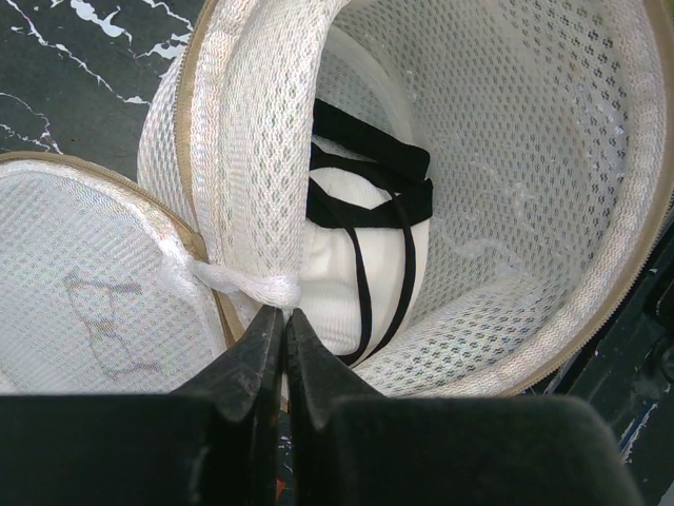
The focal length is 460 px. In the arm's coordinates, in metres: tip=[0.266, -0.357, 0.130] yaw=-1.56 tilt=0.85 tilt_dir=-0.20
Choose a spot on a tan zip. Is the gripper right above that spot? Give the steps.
Tan zip: at (191, 239)
Where the gripper would land: (240, 279)
Offset right in the picture ~ -0.029 m
Offset up in the picture ~ 0.024 m
Picture right, in the arm's axes = (cos(yaw), sin(yaw)) = (cos(-1.56), sin(-1.56)) = (0.011, -1.000)
Picture up, in the arm's axes = (-sin(yaw), cos(yaw)) = (1.000, 0.011)
Move = offset right * picture right + offset up * picture up = -0.029 * (0.011, -1.000) + 0.024 * (1.000, 0.011) = (0.024, 0.029) m
Goal = tip + move = (0.266, -0.357) + (0.024, 0.029) = (0.290, -0.328) m
Length of the move = sqrt(0.024**2 + 0.029**2) = 0.038 m
Lined up (within 0.02 m)? 0.038 >= 0.02, so no
